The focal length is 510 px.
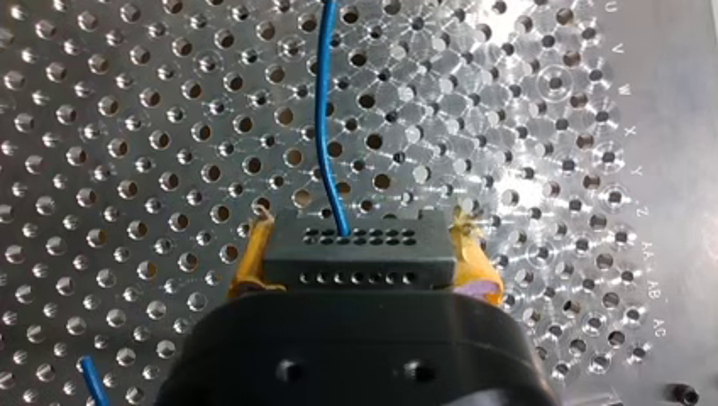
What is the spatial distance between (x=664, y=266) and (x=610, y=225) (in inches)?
1.38

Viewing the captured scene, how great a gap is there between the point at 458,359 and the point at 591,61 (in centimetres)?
22.1

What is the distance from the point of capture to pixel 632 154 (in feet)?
0.827

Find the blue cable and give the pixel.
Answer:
(322, 127)

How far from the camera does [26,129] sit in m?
0.243

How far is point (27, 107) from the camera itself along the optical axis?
24.2 cm

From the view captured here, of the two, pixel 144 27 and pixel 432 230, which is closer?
pixel 432 230

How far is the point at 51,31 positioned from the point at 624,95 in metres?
0.277

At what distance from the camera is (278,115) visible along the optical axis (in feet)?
0.810

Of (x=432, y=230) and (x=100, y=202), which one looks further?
(x=100, y=202)

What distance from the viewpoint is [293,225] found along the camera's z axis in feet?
0.397

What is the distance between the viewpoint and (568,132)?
0.250m

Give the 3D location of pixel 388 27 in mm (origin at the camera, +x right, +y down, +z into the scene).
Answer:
(15, -87, 244)

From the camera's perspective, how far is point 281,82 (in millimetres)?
245

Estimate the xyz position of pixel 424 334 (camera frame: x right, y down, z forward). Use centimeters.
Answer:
(1.0, 1.9, 7.8)

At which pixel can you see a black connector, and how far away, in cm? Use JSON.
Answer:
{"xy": [356, 246], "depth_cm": 11.3}

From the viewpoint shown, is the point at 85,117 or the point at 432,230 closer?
the point at 432,230

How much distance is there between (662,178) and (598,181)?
32mm

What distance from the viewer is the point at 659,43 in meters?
0.248
